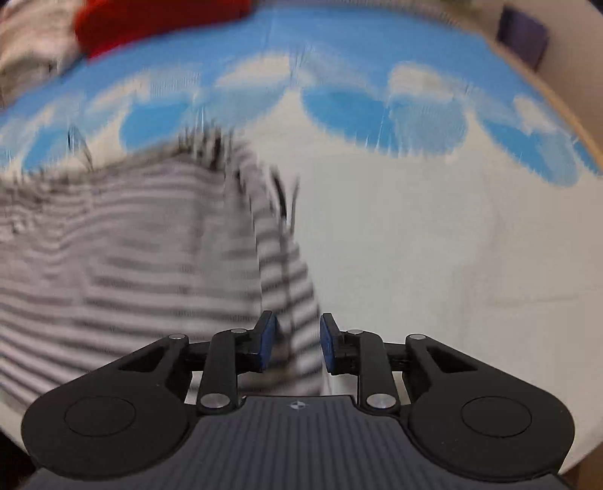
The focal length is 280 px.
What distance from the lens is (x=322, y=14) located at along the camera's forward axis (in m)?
0.658

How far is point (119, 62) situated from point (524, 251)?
976 millimetres

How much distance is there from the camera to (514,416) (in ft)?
0.134

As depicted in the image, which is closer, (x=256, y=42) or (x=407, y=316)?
(x=407, y=316)

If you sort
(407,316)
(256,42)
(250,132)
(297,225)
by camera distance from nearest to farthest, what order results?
(407,316)
(297,225)
(250,132)
(256,42)

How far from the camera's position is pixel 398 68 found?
1.450 feet

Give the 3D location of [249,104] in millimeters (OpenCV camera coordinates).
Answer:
(-72, -213, 360)

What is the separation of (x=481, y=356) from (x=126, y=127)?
1.762ft

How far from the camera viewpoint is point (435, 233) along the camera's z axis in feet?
0.817

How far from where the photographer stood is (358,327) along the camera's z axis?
20.5 cm

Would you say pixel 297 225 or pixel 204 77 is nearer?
pixel 297 225

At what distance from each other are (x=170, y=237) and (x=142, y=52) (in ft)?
2.566

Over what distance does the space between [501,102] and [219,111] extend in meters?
0.554

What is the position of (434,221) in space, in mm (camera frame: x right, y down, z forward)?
(133, -33, 256)

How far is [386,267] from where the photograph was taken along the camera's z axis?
0.758ft

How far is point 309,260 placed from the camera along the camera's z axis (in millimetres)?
234

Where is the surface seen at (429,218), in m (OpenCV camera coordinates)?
(0.128, -0.035, 0.258)

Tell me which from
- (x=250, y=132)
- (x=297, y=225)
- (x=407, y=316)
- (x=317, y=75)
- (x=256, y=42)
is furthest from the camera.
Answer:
(x=256, y=42)

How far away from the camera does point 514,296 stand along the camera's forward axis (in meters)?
0.214

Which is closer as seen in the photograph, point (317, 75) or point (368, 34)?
point (317, 75)

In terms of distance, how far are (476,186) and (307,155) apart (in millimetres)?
207

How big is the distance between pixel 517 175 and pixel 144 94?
63.8cm

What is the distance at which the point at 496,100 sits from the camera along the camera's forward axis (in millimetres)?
419
